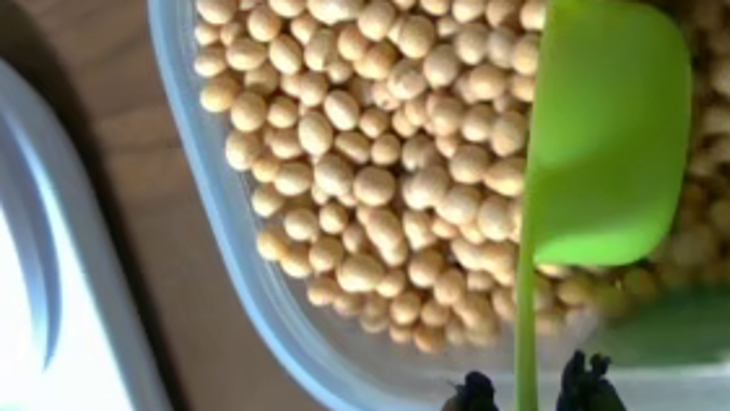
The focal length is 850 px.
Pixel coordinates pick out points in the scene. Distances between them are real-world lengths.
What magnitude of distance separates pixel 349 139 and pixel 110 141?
183 mm

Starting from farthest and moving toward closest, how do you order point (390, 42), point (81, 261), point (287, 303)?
point (81, 261) → point (287, 303) → point (390, 42)

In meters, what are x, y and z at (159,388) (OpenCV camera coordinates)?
(-0.074, 0.067, 0.333)

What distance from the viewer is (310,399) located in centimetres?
29.0

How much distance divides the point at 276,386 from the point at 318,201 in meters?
0.15

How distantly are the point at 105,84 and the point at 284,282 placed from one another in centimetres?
17.0

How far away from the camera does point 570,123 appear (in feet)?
0.39

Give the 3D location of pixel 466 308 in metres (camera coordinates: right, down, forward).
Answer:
(0.019, 0.018, 0.152)

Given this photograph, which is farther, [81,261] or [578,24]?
[81,261]

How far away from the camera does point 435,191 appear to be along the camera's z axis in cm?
14.9

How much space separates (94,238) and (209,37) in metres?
0.17

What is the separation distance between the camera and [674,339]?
127mm

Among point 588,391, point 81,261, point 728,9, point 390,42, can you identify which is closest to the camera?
point 588,391

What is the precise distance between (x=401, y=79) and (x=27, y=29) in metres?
0.23

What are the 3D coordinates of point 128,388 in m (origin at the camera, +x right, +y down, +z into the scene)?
(-0.082, 0.065, 0.323)

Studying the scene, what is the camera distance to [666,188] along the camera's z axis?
119 millimetres

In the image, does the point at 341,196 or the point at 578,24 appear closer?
the point at 578,24

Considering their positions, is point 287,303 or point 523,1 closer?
point 523,1

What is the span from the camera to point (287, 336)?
0.17m

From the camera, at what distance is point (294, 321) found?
16.9cm

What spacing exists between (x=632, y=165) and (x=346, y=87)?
0.193ft

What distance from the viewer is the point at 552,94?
119 millimetres

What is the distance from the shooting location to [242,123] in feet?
0.53
